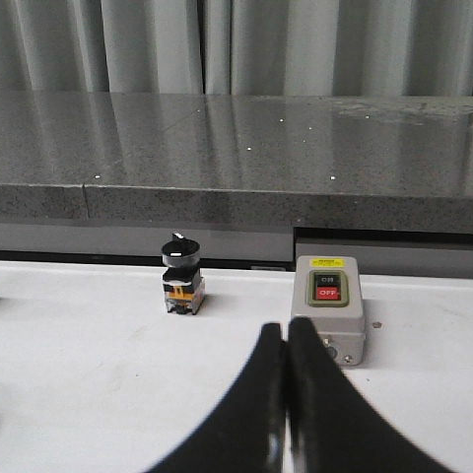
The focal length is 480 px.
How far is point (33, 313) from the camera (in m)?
0.464
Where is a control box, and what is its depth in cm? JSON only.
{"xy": [326, 296], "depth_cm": 39.4}
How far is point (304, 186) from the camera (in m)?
0.510
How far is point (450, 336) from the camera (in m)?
0.429
